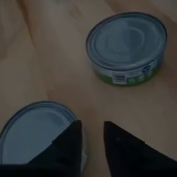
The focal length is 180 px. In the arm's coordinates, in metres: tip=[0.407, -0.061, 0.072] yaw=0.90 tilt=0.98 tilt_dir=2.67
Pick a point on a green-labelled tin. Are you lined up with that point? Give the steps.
Green-labelled tin: at (127, 47)
Spot straight below the gripper: (112, 161)
Gap right in the image ≈ 0.034 m
Gap up in the image ≈ 0.106 m
Image right, in the arm's axes = (cos(yaw), sin(yaw)) = (cos(0.90), sin(0.90)) = (0.622, 0.783)
Image up, in the arm's axes = (-sin(yaw), cos(yaw)) = (-0.783, 0.622)
Move = gap right × image right + gap up × image up = 0.034 × (0.622, 0.783) + 0.106 × (-0.783, 0.622) = (-0.062, 0.093) m
New position = tip + move = (0.407, -0.061) + (-0.062, 0.093) = (0.345, 0.032) m
Length of the move = √((-0.062)² + 0.093²) = 0.112 m
Lined up (within 0.02 m)? 0.112 ≥ 0.02, so no
